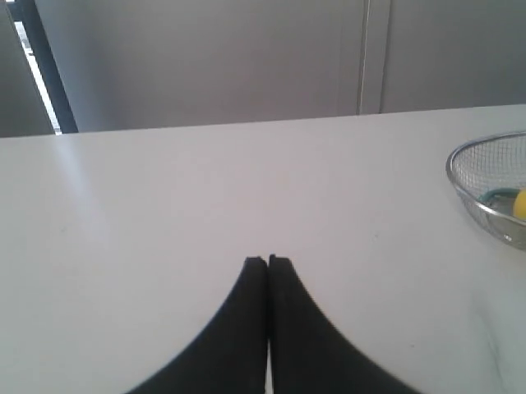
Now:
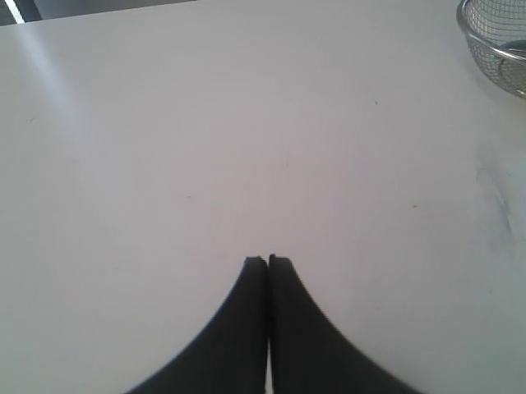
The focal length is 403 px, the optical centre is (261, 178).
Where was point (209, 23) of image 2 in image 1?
[228, 146]
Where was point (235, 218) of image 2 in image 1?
hidden
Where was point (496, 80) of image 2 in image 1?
[483, 226]
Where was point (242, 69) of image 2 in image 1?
[255, 193]
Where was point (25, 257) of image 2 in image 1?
[47, 378]
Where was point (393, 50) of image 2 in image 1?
[391, 185]
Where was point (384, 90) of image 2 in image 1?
[383, 224]
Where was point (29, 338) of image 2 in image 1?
out of view
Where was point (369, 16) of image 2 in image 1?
[369, 150]
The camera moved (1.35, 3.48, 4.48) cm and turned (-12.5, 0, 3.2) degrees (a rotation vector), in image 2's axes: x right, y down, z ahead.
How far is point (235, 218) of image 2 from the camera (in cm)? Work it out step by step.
In image 1: hidden, so can't triangulate
Depth by eye ≈ 30.9 cm
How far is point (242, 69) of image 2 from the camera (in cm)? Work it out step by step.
In image 1: (255, 193)
Lens distortion: small
With the camera's turn undone = (255, 193) rotated by (12.5, 0, -3.2) degrees = (253, 105)
Shift in y = 105 - 69 = 36 px
Pixels from centre = 105 - 178 = -73 px
Depth = (focal length * move down - pixels from centre * move ahead) / shift = (403 * 3.48 - (-73) * 4.48) / 36 = (1402.44 - (-327.04)) / 36 = 1729.48 / 36 = 48.0 cm
